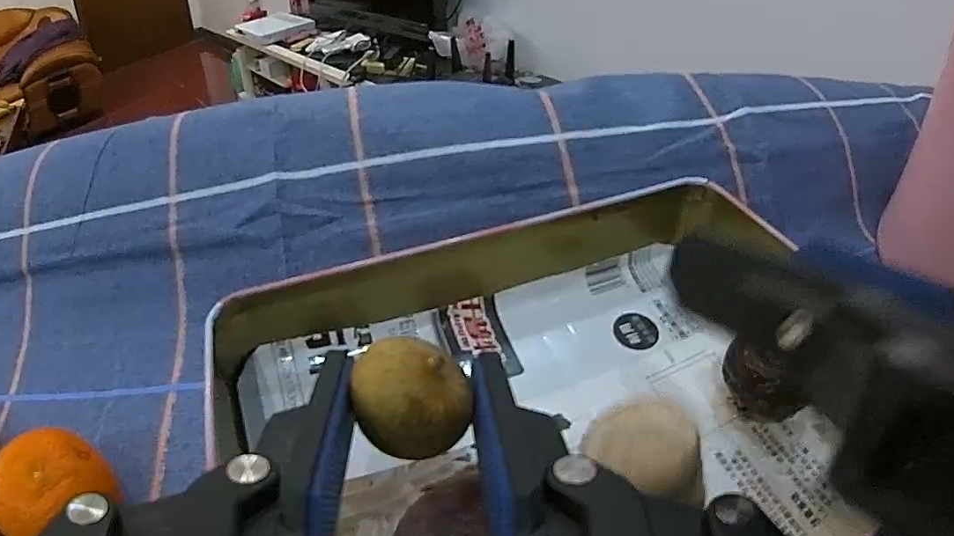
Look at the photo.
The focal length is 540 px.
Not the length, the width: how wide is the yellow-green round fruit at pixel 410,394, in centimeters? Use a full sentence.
A grasp on the yellow-green round fruit at pixel 410,394 requires a jaw opening of about 2.5 cm.
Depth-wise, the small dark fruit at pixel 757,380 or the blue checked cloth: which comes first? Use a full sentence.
In the depth comparison of the small dark fruit at pixel 757,380 and the blue checked cloth, the closer one is the small dark fruit.
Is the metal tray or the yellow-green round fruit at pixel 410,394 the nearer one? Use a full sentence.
In this photo, of the metal tray and the yellow-green round fruit at pixel 410,394, the one closer to the camera is the yellow-green round fruit.
